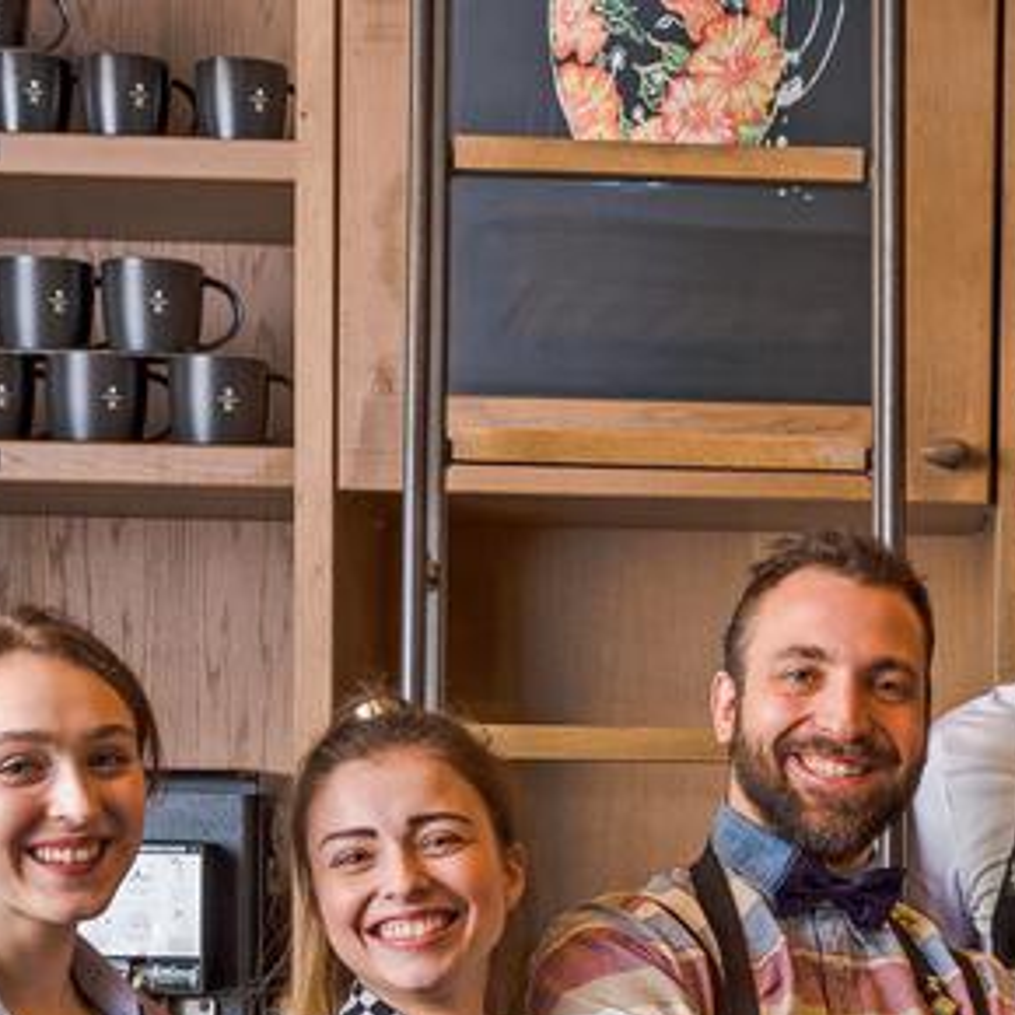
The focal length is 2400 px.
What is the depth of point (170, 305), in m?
2.473
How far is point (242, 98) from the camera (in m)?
2.488
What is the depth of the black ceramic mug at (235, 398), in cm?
248.2
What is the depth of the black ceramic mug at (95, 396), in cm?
245.9
